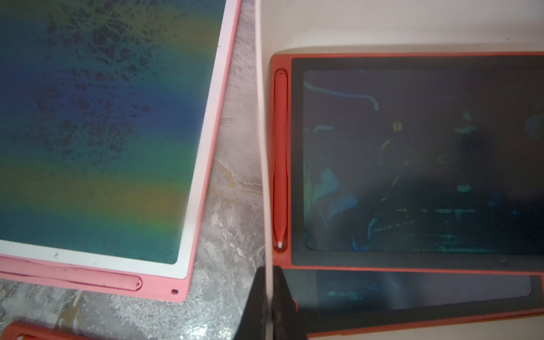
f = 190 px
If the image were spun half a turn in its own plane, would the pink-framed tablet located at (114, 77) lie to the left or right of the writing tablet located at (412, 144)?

right

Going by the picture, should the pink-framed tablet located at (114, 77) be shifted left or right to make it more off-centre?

left

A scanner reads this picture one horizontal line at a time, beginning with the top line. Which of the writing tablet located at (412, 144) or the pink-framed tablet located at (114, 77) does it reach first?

the pink-framed tablet

